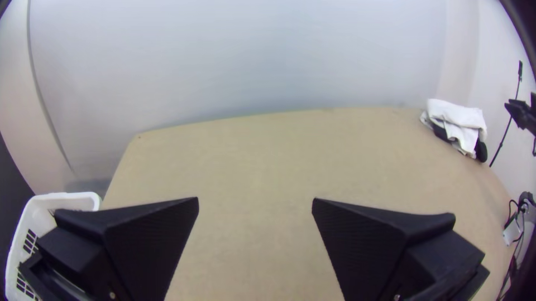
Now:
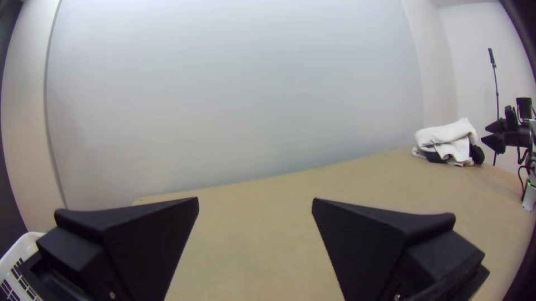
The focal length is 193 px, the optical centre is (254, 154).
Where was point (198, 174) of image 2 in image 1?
[199, 107]
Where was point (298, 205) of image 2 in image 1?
[302, 158]
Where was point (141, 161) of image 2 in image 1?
[138, 97]
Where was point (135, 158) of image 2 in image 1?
[131, 95]
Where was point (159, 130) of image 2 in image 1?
[157, 63]
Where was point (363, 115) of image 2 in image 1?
[378, 65]
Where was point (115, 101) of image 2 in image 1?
[106, 38]
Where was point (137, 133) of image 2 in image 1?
[132, 69]
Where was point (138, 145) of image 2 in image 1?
[134, 81]
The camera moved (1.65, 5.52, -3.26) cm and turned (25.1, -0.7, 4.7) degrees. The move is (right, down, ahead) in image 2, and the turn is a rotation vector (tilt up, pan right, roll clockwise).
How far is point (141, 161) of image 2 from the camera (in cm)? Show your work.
Match in image 1: (138, 97)
Lens distortion: too large to triangulate
Depth ≈ 52.5 cm
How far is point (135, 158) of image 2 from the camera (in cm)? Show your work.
Match in image 1: (131, 95)
Lens distortion: too large to triangulate
Depth ≈ 51.8 cm
